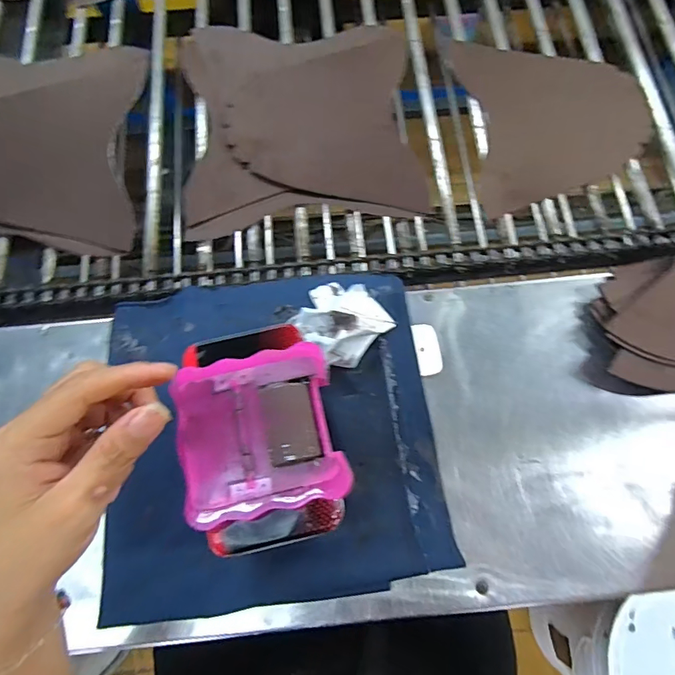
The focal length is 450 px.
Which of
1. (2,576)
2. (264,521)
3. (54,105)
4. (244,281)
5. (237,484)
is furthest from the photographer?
(54,105)

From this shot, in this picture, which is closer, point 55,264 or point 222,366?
point 222,366

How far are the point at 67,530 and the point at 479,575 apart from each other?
33.6cm

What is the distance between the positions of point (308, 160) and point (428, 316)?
0.235m

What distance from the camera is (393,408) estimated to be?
43.2 cm

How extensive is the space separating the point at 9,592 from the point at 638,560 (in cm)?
45.5

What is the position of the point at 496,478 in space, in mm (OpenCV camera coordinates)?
(147, 131, 419)

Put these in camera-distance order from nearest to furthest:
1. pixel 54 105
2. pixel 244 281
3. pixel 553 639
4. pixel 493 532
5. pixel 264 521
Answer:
pixel 264 521, pixel 493 532, pixel 244 281, pixel 54 105, pixel 553 639

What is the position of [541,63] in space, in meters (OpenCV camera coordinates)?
(0.271, -0.365, 0.602)

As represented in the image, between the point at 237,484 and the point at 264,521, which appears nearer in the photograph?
the point at 237,484

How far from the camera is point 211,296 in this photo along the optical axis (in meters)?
0.467

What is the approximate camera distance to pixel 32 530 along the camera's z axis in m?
0.191

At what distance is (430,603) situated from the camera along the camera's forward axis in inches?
15.15

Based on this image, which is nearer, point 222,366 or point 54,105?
point 222,366

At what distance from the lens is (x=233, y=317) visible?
17.70 inches

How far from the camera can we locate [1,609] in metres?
0.193

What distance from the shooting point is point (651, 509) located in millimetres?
406

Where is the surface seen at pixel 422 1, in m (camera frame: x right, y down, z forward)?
(0.118, -0.471, 0.632)

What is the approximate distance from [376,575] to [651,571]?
0.240 m

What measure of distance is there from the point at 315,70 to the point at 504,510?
553mm

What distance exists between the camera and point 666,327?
0.439 meters

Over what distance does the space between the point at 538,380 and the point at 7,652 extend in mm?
435

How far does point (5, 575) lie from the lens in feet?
0.621
